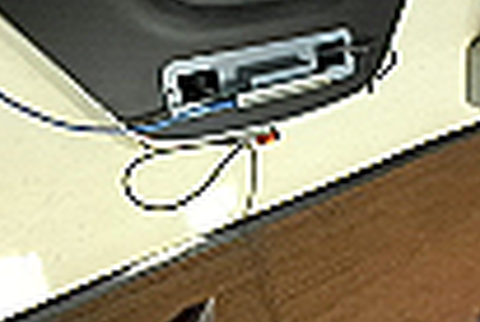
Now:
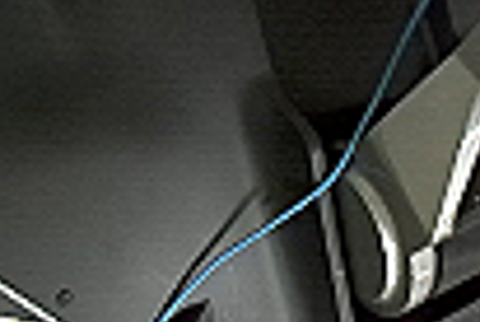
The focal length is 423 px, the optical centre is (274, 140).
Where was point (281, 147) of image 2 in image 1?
out of view
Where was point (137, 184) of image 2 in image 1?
out of view
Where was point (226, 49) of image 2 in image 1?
out of view
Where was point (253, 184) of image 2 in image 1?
out of view
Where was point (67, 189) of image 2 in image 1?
out of view
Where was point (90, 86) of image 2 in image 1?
out of view
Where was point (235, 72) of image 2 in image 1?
out of view
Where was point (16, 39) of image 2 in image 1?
out of view
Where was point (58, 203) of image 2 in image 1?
out of view
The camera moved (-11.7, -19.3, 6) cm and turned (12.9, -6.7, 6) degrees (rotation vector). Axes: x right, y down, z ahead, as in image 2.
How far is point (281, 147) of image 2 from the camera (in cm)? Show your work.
Match in image 1: out of view, so can't triangulate
Depth ≈ 29.5 cm
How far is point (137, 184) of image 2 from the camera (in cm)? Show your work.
Match in image 1: out of view, so can't triangulate
Depth ≈ 28.3 cm
